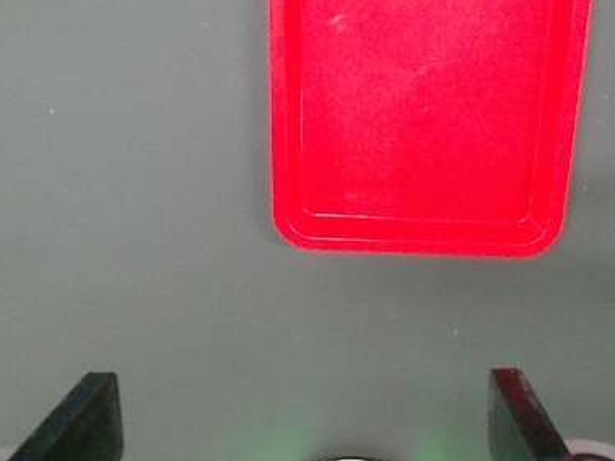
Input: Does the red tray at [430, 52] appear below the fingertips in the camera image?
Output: No.
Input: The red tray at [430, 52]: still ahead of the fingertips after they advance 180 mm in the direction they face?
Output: yes
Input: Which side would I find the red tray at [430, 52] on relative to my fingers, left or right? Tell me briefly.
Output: For alignment with the red tray at [430, 52], the direction of travel is right.
